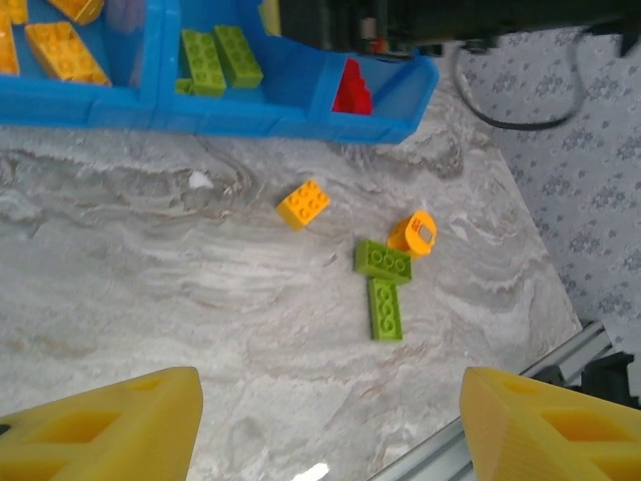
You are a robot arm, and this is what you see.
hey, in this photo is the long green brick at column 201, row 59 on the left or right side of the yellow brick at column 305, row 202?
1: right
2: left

2: left

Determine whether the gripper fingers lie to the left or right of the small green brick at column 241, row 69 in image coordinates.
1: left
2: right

2: right

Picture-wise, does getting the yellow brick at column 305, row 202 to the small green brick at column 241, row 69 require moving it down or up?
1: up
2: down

1: up

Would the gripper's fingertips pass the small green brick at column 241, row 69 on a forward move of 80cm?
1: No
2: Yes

2: Yes

